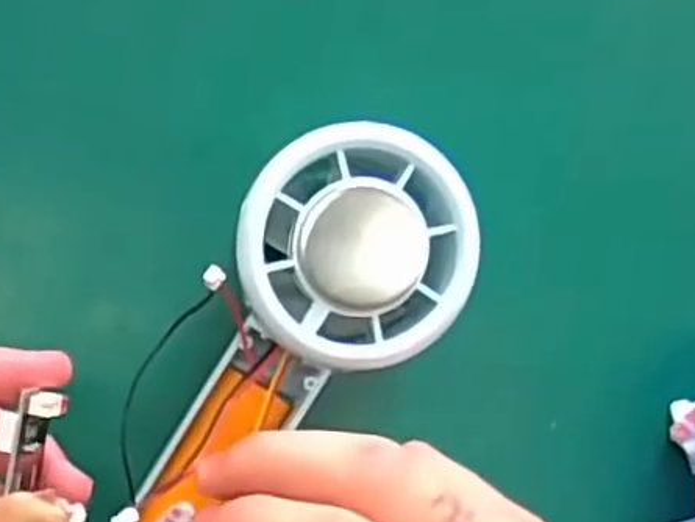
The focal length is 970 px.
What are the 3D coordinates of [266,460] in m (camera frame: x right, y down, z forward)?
(-0.018, 0.045, 0.212)

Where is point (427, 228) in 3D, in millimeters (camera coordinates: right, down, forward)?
(18, -7, 235)

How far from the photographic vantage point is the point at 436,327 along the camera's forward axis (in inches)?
9.34

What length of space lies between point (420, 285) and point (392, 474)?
0.164 ft

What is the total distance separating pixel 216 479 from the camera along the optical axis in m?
0.217

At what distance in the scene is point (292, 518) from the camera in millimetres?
198

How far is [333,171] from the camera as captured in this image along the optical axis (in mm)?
234

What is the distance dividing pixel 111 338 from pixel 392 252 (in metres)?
0.092

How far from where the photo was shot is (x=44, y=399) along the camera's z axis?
214mm

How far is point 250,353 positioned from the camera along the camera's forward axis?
0.245m

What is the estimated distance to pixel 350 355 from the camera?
0.233 meters

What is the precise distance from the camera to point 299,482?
20.6 centimetres

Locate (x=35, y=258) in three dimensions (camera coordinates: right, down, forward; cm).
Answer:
(-9.1, 0.0, 27.5)

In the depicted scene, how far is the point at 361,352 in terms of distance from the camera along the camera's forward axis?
23.3 centimetres
